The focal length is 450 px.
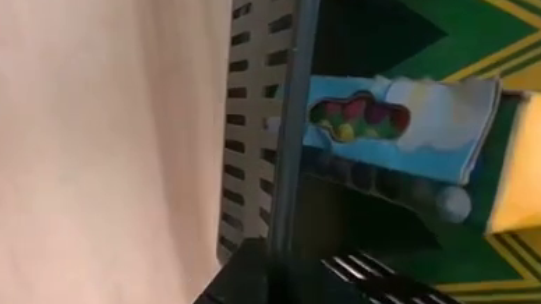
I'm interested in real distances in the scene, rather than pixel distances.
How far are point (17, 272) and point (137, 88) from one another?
0.129 metres

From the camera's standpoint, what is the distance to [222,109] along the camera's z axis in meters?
0.317

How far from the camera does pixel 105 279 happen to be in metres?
0.274

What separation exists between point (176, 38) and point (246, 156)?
0.186m

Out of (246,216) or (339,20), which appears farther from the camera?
(339,20)

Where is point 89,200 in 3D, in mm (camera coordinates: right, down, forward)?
(-110, 29, 265)

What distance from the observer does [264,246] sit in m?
0.098

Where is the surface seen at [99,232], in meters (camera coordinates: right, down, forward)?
(-0.106, 0.050, 0.270)

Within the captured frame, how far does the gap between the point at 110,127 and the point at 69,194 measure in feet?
0.154

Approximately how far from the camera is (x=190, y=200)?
30.7 centimetres

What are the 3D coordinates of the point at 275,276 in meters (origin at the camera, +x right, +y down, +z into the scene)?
(0.001, 0.024, 0.087)

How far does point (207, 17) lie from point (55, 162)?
5.34 inches

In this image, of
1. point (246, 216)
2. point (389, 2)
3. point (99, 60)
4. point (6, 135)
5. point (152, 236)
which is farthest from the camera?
point (152, 236)

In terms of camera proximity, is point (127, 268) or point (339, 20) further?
point (127, 268)

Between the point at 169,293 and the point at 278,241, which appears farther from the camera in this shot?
the point at 169,293

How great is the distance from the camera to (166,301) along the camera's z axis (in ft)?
0.994

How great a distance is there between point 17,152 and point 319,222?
0.168m

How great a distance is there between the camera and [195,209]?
0.311m

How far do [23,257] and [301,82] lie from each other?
219 mm

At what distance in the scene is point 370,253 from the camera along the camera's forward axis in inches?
7.30

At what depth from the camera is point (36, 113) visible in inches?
9.55

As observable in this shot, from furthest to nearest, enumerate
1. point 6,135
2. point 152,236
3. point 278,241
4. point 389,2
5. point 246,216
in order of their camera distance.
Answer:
point 152,236 → point 6,135 → point 389,2 → point 246,216 → point 278,241

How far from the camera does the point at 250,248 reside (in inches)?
3.81
